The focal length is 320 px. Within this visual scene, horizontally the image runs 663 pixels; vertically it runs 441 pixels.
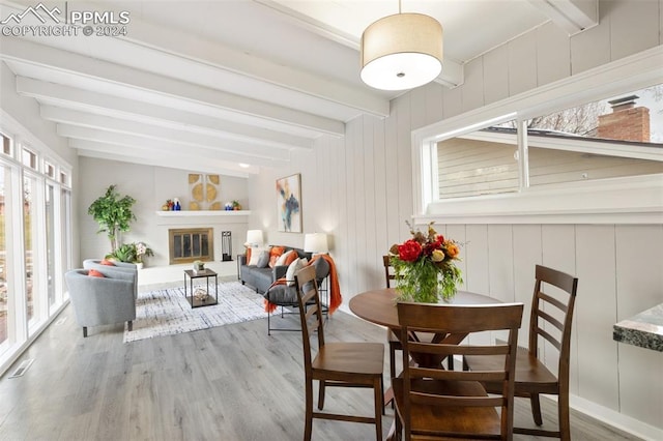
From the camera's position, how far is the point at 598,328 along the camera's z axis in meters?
2.06

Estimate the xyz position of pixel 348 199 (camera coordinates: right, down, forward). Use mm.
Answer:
(242, -300, 4488)

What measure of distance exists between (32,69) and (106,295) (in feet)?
7.94

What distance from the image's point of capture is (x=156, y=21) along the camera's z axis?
225 cm

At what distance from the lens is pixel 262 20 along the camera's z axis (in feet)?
7.40

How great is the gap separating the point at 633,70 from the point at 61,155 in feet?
23.1

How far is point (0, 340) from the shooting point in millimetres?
3135

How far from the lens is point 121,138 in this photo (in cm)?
544

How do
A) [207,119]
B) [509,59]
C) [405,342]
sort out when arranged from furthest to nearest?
[207,119]
[509,59]
[405,342]

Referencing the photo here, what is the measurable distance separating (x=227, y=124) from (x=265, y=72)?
2.02 m

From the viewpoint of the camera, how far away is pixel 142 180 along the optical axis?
748 centimetres

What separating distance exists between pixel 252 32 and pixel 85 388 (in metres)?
3.08

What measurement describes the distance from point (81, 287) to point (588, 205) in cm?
485

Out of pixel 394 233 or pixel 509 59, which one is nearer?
pixel 509 59

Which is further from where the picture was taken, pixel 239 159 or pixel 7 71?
pixel 239 159

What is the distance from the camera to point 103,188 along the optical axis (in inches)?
278

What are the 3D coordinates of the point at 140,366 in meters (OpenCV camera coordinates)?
(-1.75, 1.34, 2.91)

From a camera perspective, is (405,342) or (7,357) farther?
(7,357)

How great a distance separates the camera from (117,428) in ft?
6.72

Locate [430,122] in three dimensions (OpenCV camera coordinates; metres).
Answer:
(0.99, -0.98, 3.17)

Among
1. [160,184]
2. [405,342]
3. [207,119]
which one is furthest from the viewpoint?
[160,184]

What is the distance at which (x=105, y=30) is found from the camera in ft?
7.25

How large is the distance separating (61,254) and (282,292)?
164 inches
